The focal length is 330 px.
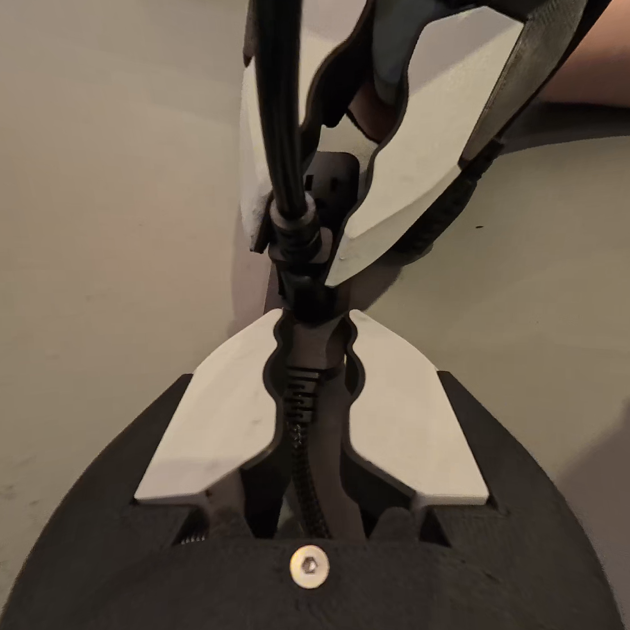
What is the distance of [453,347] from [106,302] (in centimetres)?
18.2

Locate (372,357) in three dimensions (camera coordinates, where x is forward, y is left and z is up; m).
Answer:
(0.099, -0.018, -0.013)

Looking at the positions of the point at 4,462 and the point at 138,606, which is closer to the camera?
the point at 138,606

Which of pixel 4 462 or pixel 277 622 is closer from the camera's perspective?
pixel 277 622

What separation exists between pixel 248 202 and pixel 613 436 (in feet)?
0.690

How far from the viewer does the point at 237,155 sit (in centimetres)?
21.0

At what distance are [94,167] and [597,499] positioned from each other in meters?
0.320

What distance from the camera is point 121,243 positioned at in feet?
0.598

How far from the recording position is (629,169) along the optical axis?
233 millimetres

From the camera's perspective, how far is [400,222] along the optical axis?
0.359 ft

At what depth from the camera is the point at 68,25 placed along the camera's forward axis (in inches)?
9.27

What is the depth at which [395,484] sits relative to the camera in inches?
2.47

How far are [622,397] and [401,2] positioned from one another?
0.689ft

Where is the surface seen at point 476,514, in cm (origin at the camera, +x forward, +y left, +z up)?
(5.8, -3.0, -3.7)

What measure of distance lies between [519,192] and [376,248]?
0.164 m

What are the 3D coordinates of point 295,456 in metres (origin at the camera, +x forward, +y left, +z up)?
(0.146, 0.009, -0.065)

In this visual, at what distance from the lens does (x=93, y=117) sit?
210 millimetres

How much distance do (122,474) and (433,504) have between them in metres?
0.062

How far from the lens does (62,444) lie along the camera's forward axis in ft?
0.474

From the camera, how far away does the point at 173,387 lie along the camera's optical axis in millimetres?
89
